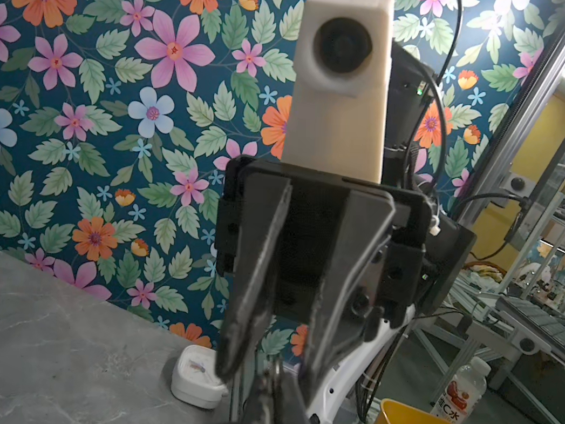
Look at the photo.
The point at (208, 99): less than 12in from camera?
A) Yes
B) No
B)
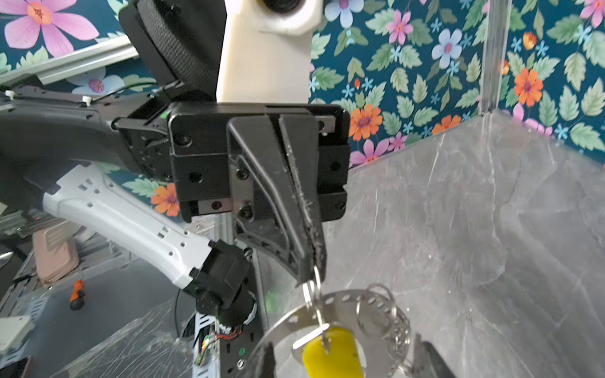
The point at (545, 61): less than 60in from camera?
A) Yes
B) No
A)
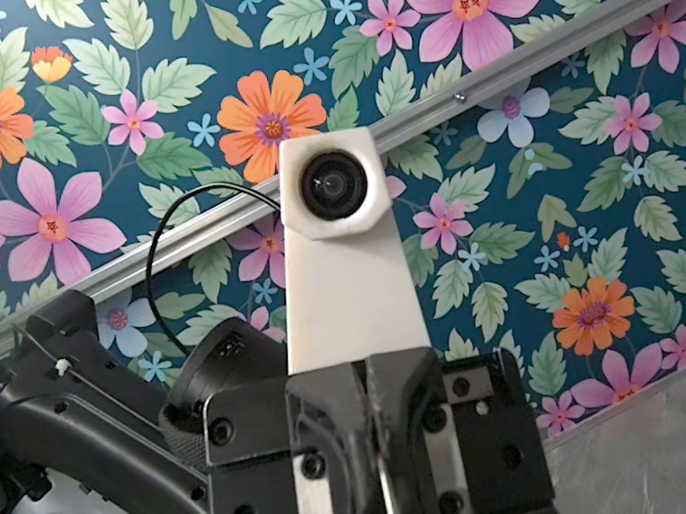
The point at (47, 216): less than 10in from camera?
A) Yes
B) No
B)
